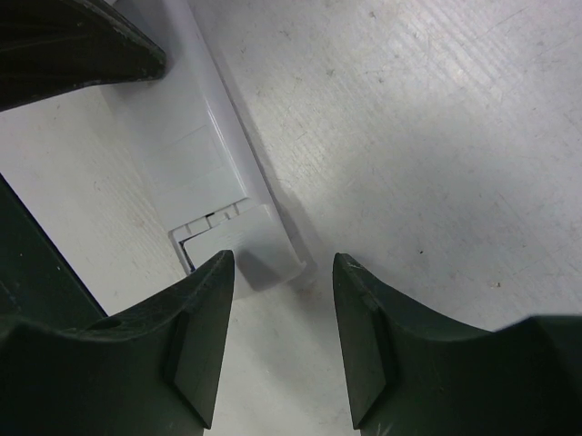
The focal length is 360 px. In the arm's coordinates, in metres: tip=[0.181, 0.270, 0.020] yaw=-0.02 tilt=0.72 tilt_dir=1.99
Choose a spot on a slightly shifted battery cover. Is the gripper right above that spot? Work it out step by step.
Slightly shifted battery cover: at (238, 243)
Spot straight below the gripper: (284, 259)
Error right in the image ≈ -0.021 m
Error up in the image ≈ 0.005 m
Image right, in the arm's axes = (cos(yaw), sin(yaw)) = (cos(-0.02), sin(-0.02)) = (1.000, -0.020)
Image up, in the arm's axes = (-sin(yaw), cos(yaw)) = (0.020, 1.000)
Move = error right × image right + error up × image up = -0.021 × (1.000, -0.020) + 0.005 × (0.020, 1.000) = (-0.021, 0.005) m
Goal = tip + move = (0.181, 0.270) + (-0.021, 0.005) = (0.160, 0.275) m
Distance to move = √((-0.021)² + 0.005²) = 0.022 m
Lined up (within 0.02 m)? 0.022 ≥ 0.02, so no
